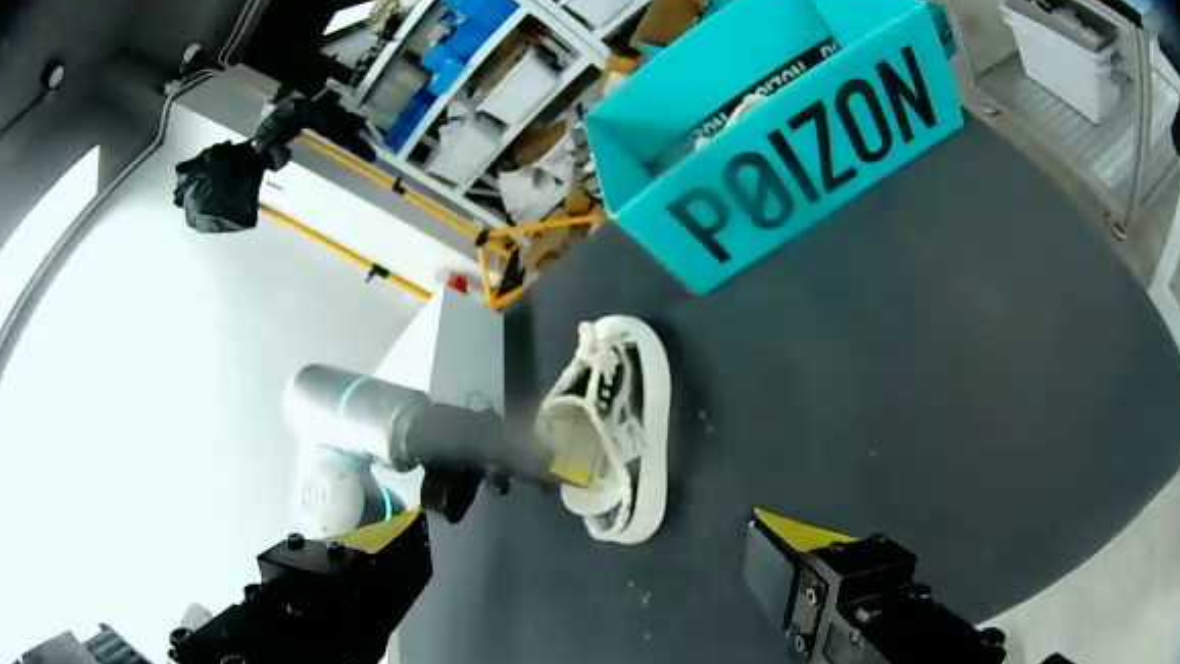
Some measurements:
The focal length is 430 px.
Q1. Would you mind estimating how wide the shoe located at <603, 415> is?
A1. Roughly 5 inches

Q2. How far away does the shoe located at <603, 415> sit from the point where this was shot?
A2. Roughly 16 inches

